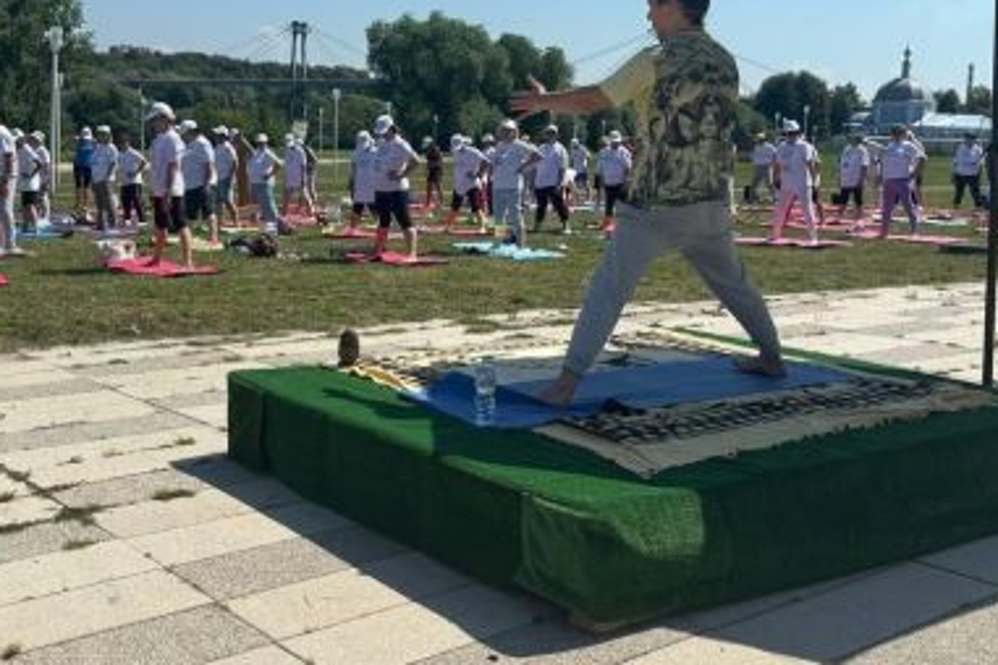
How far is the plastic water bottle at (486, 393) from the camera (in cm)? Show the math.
Opposite edges: (484, 360), (486, 425)
Physical span: about 26.4 cm
Span in pixels = sqrt((486 - 484)^2 + (425 - 360)^2) = 65 px
Focal length: about 1250 px
Depth = focal length * physical span / span in pixels = 1250 * 26.4 / 65 = 507.7 cm
